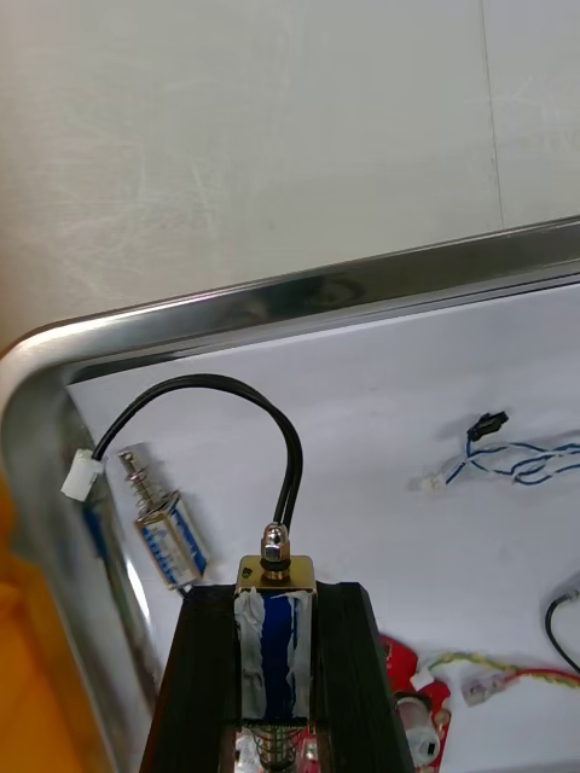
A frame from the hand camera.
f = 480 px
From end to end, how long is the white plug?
1.6 cm.
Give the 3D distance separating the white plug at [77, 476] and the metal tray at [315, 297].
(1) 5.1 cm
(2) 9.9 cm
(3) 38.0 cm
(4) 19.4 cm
(2) 9.9 cm
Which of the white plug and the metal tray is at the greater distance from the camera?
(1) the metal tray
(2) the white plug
(2) the white plug
